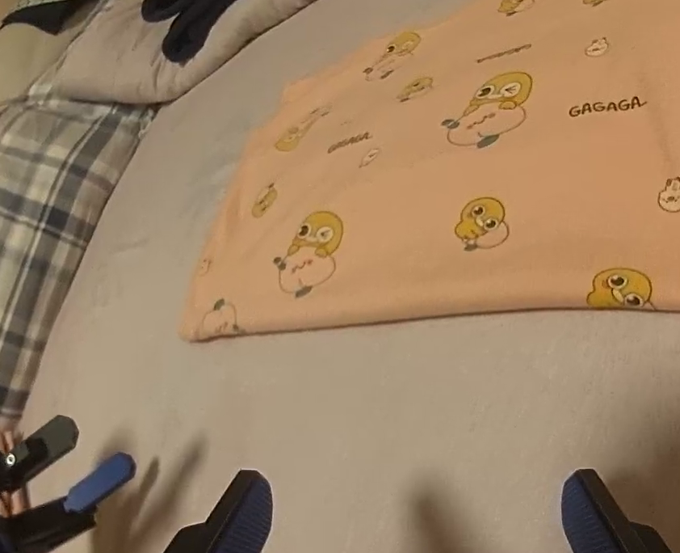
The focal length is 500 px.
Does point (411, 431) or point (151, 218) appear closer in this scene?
point (411, 431)

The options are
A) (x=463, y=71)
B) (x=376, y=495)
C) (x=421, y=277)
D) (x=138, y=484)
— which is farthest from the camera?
(x=138, y=484)

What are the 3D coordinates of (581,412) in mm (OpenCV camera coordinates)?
(67, 37, 122)

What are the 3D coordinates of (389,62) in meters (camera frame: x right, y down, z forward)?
(0.028, -0.140, 0.304)

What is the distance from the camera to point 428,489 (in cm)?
14.6

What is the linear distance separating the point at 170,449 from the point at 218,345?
0.068 meters

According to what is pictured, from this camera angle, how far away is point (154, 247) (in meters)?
0.455

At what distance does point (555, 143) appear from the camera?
0.537 ft

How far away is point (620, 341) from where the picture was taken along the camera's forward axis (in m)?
0.124

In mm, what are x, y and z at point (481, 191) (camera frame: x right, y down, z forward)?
(52, -33, 181)

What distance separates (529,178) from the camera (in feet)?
0.550

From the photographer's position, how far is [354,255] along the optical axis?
21.7cm

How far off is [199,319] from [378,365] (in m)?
0.153

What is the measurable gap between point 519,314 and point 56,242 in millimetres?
661

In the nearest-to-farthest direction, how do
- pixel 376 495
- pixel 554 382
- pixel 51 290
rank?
pixel 554 382 → pixel 376 495 → pixel 51 290

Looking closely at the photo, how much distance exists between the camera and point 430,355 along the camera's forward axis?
0.567 ft

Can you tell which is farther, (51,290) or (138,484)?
(51,290)

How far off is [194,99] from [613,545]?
67.9 cm

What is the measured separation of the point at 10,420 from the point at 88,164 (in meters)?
0.375

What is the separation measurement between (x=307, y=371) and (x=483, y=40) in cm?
18.7

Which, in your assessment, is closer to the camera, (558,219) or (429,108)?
(558,219)

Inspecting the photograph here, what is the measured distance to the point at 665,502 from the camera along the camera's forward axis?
9.5 cm

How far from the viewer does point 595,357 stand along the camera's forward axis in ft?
0.419
